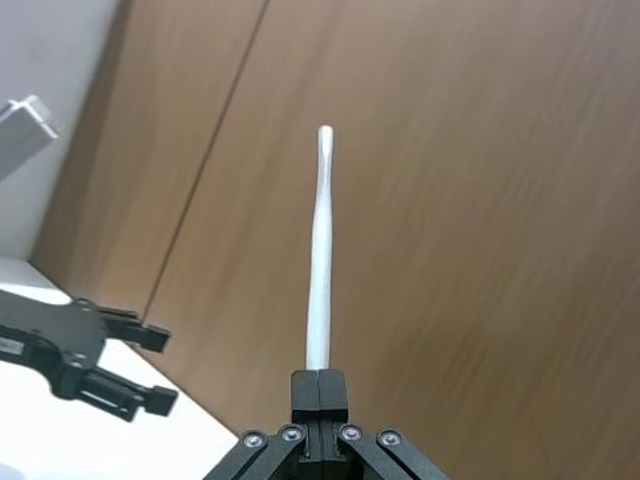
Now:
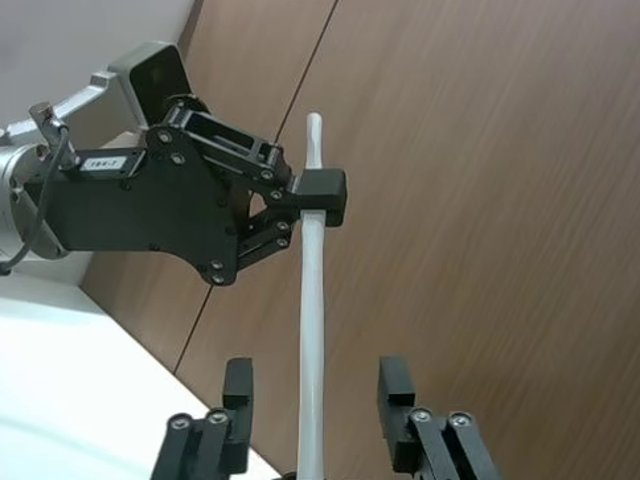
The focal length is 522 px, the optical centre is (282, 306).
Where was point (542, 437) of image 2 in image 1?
[505, 388]
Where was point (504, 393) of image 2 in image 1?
[467, 347]
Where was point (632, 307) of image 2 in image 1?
[591, 256]
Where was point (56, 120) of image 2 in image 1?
moved
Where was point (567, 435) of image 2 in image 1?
[530, 385]
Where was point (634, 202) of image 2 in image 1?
[591, 150]
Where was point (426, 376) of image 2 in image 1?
[390, 334]
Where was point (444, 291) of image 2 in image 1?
[406, 248]
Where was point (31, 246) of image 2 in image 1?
moved
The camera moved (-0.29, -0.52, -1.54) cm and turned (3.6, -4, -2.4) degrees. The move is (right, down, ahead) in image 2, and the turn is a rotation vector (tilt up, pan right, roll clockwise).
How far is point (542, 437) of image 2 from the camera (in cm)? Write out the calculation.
In image 1: (505, 388)
Lens distortion: small
With the camera's turn undone = (505, 388) rotated by (-3.6, 4, 2.4) degrees = (548, 436)
Disparity in x = 548 - 542 = 6 px, too small to triangulate
Depth ~ 44.9 cm
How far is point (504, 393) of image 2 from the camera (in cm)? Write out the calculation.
In image 1: (467, 347)
Lens distortion: small
With the camera's turn undone = (467, 347) rotated by (-3.6, 4, 2.4) degrees = (508, 391)
Disparity in x = 508 - 504 = 4 px, too small to triangulate
Depth ~ 47.9 cm
